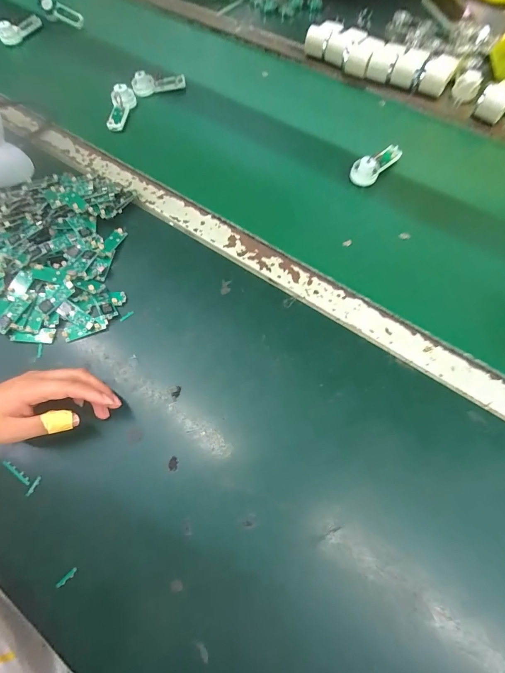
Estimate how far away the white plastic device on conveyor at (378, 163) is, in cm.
49.4
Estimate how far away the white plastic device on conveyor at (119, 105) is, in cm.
54.9
